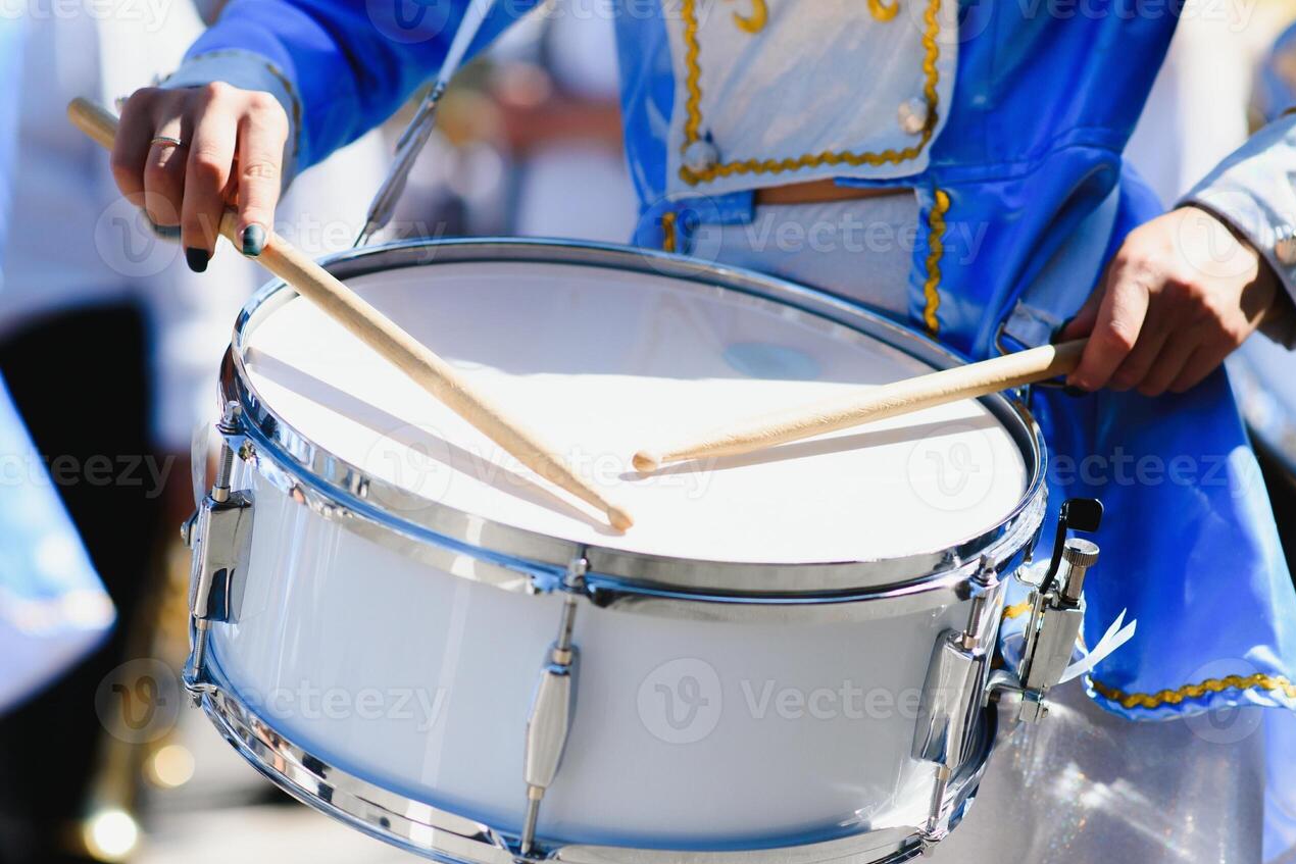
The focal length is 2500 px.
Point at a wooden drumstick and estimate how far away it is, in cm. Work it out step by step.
Pixel: (383, 340)
Opposite edges: (72, 102), (630, 524)
Size in the image = √((630 - 72)² + (524 - 102)²) = 700 px
Real size ≈ 31.7 cm
Depth = focal length · real size / size in the image = 2500 · 31.7 / 700 = 113.2 cm
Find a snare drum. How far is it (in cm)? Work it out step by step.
Pixel: (582, 624)
Opposite edges: (198, 516), (1018, 678)
Size in the image = √((1018 - 198)² + (678 - 516)²) = 836 px
Real size ≈ 37.3 cm
Depth = focal length · real size / size in the image = 2500 · 37.3 / 836 = 111.5 cm
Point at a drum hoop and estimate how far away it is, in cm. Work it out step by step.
Pixel: (608, 561)
Opposite edges: (225, 400), (1040, 513)
Size in the image = √((1040 - 225)² + (513 - 400)²) = 823 px
Real size ≈ 35.5 cm
Depth = focal length · real size / size in the image = 2500 · 35.5 / 823 = 107.8 cm
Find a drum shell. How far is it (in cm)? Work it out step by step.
Pixel: (631, 718)
Opposite edges: (217, 628), (931, 766)
Size in the image = √((931 - 217)² + (766 - 628)²) = 727 px
Real size ≈ 32.0 cm
Depth = focal length · real size / size in the image = 2500 · 32.0 / 727 = 110.0 cm
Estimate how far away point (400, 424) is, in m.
1.142
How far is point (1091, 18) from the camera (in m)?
1.267
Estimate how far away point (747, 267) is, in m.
1.370
